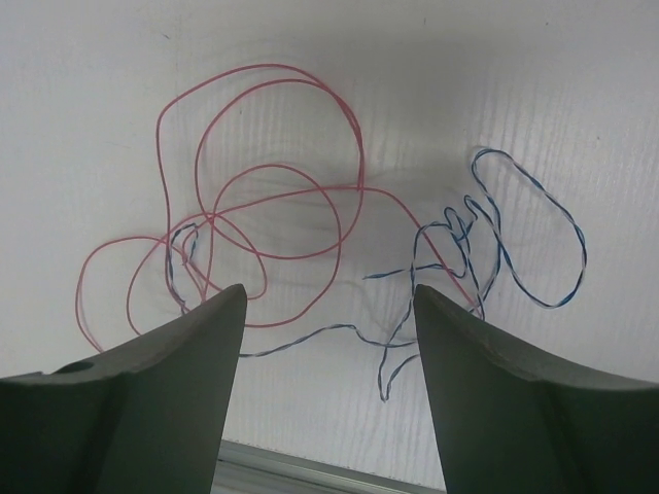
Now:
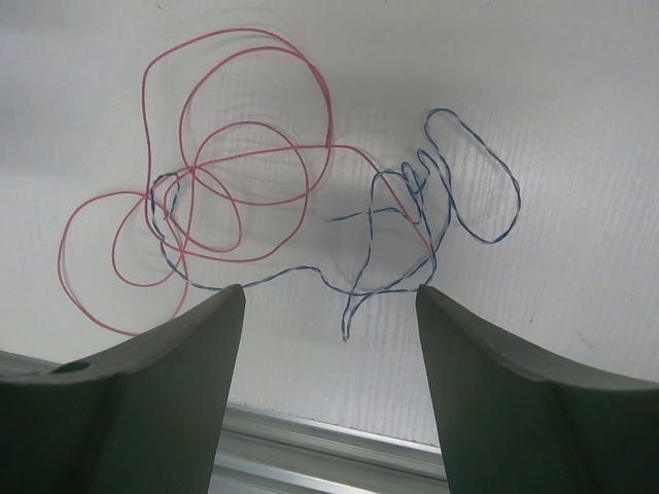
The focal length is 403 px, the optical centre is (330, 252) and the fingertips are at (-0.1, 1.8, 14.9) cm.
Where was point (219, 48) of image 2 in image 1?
[235, 83]
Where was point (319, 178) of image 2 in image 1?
[352, 225]
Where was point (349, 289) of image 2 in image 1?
[386, 340]
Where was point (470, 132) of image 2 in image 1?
[523, 173]
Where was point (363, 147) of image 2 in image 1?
[400, 192]
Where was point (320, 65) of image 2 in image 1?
[348, 97]
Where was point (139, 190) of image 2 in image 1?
[155, 235]
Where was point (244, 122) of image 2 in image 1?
[266, 166]
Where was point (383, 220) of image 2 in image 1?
[425, 278]
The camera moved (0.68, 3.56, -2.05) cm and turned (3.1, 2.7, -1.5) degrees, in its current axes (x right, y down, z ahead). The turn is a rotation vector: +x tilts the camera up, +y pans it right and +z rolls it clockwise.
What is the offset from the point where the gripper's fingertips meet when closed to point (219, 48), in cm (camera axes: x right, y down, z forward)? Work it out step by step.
In image 1: (235, 83)
Lens distortion: small
Corrected for the turn = (235, 83) rotated by (-3.1, -2.7, 1.5) degrees = (221, 104)
Parallax in y = 104 − 48 = 56 px
Pixels from centre = 104 − 252 = -148 px
Depth = (focal length × move down − pixels from centre × move ahead) ÷ parallax = (403 × 3.56 − (-148) × (-2.05)) ÷ 56 = (1434.68 − 303.4) ÷ 56 = 1131.28 ÷ 56 = 20.2 cm
Right of the camera = (x − centre x) × depth ÷ focal length = (219 − 330) × 20.2 ÷ 403 = -5.6 cm
Down from the camera = (y − centre y) × depth ÷ focal length = (48 − 252) × 20.2 ÷ 403 = -10.2 cm
Offset = (right, down, depth) − fingertips = (-5.6, -10.2, 20.2) − (-0.1, 1.8, 14.9) = (-5.5, -12.0, 5.3) cm
Between the fingers? no
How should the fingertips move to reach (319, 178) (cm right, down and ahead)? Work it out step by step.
In image 1: (352, 225)
Lens distortion: small
Corrected for the turn = (352, 225) rotated by (-3.1, -2.7, 1.5) degrees = (333, 247)
Parallax in y = 247 − 178 = 69 px
Pixels from centre = 247 − 252 = -5 px
Depth = (focal length × move down − pixels from centre × move ahead) ÷ parallax = (403 × 3.56 − (-5) × (-2.05)) ÷ 69 = (1434.68 − 10.25) ÷ 69 = 1424.43 ÷ 69 = 20.6 cm
Right of the camera = (x − centre x) × depth ÷ focal length = (319 − 330) × 20.6 ÷ 403 = -0.6 cm
Down from the camera = (y − centre y) × depth ÷ focal length = (178 − 252) × 20.6 ÷ 403 = -3.8 cm
Offset = (right, down, depth) − fingertips = (-0.6, -3.8, 20.6) − (-0.1, 1.8, 14.9) = (-0.5, -5.6, 5.7) cm
Between the fingers? no
